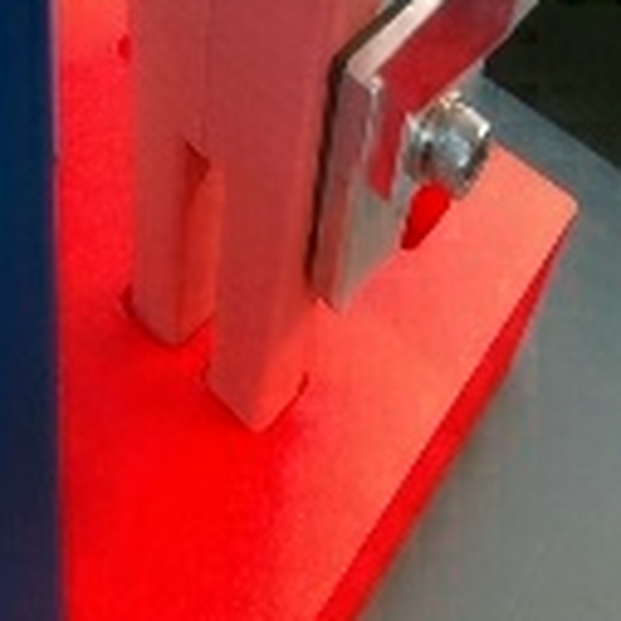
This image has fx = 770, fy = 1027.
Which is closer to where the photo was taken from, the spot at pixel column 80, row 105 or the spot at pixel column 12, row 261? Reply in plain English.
The spot at pixel column 12, row 261 is nearer.
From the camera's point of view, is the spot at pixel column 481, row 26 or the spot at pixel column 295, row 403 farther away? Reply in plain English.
That's the spot at pixel column 295, row 403.
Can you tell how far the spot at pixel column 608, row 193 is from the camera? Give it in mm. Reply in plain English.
The depth is 336 millimeters.
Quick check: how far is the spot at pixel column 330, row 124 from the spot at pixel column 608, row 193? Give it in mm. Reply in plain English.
Straight line: 253 millimeters.
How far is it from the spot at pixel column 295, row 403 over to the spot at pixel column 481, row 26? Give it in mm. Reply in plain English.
About 81 millimeters, straight-line.
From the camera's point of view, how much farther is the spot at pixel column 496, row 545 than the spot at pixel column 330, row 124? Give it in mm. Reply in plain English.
109 millimeters farther.
